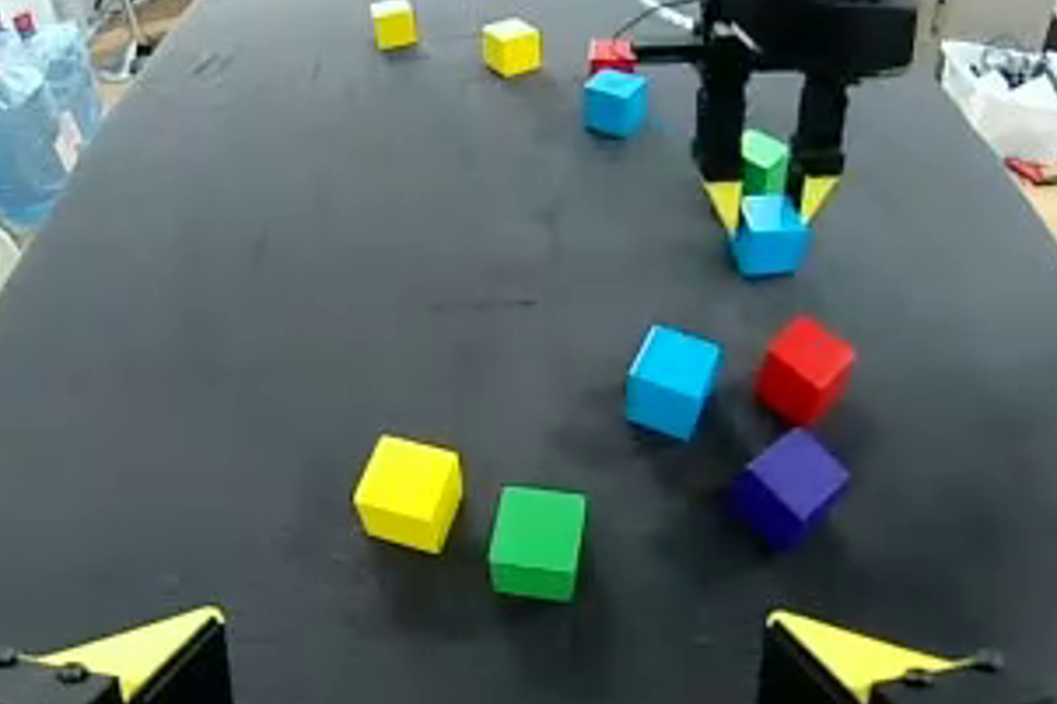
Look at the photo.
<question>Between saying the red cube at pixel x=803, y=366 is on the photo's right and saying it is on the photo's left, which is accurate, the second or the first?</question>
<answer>the first</answer>
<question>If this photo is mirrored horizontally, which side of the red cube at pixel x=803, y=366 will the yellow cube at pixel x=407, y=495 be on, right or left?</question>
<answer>right</answer>
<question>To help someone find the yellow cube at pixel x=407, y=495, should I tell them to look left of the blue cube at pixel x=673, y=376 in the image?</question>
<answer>yes</answer>
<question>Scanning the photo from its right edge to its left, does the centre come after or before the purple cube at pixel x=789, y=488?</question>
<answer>after</answer>
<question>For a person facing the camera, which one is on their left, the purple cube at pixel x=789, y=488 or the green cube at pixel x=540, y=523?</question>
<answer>the purple cube</answer>
